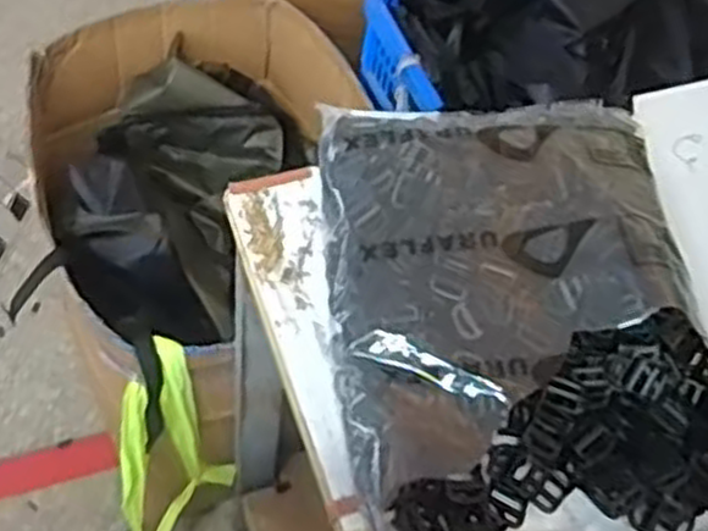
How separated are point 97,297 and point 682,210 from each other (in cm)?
67.9

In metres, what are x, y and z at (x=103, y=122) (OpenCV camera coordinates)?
(-0.362, -0.206, 1.247)

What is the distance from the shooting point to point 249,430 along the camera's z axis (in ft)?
3.272

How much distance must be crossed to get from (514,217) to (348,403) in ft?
0.589

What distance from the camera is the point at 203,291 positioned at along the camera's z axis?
112.2 cm

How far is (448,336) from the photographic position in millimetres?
627

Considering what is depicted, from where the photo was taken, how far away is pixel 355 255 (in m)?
0.641

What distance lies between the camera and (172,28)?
118.7cm

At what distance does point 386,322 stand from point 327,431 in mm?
83

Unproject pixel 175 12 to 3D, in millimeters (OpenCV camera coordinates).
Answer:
(-244, -345, 1177)

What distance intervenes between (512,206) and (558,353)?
11.1 cm

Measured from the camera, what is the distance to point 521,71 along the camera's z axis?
102.2cm

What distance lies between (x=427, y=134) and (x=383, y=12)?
42.3 cm

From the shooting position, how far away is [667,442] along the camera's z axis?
616 mm

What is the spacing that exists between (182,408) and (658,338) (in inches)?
20.55

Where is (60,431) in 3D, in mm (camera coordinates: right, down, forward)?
(-445, 248, 1345)

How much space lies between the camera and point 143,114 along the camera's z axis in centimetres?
120.2

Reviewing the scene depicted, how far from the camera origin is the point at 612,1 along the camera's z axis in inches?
42.06
